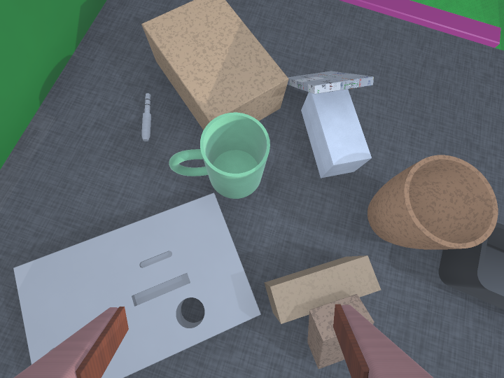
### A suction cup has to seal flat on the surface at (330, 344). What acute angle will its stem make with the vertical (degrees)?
56

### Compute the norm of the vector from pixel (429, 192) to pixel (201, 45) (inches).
12.2

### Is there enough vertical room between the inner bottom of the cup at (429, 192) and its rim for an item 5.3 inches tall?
no

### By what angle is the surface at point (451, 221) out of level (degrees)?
85

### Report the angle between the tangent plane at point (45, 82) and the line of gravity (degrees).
0

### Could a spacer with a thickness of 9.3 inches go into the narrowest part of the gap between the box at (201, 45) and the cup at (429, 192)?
no

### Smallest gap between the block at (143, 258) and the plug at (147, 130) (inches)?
3.9

